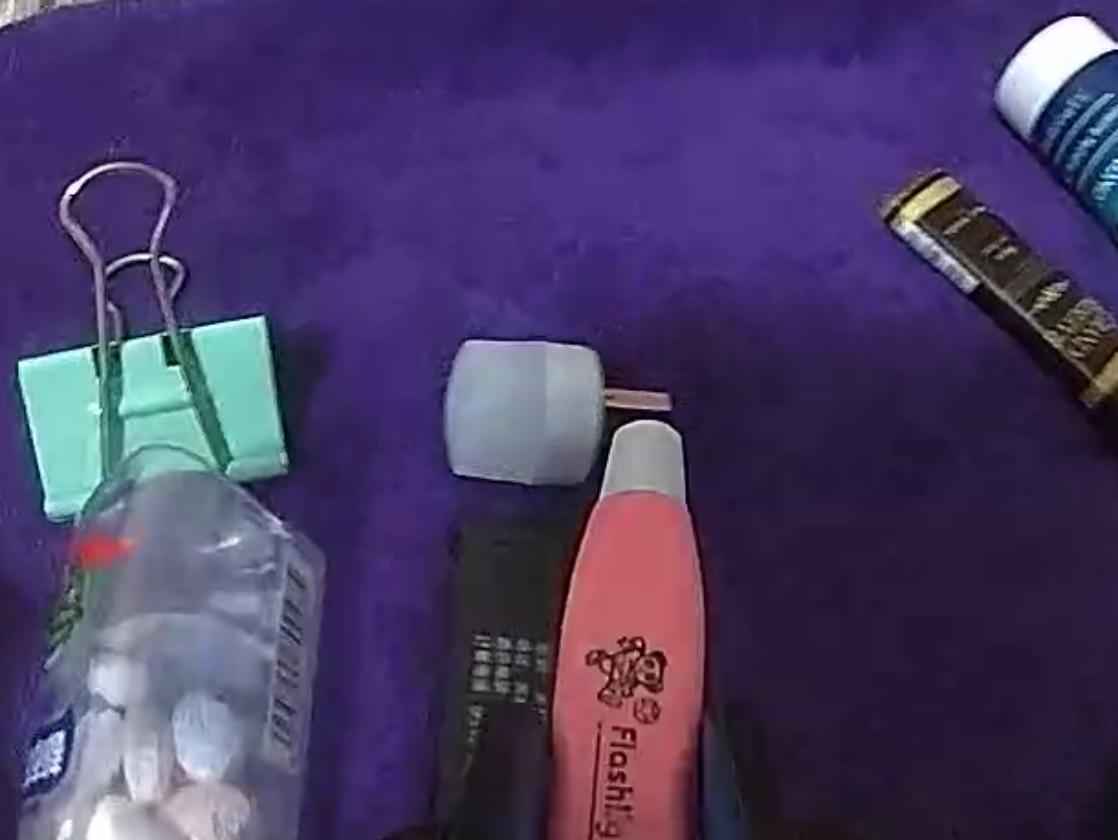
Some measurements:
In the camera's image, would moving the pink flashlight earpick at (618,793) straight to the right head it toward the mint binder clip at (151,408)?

no

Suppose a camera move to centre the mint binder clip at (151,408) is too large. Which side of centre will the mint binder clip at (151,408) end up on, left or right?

right

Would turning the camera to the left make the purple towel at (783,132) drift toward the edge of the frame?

yes

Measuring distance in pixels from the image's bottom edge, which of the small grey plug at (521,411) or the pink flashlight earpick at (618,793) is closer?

the pink flashlight earpick

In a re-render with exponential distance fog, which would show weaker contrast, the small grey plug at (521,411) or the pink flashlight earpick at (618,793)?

the small grey plug

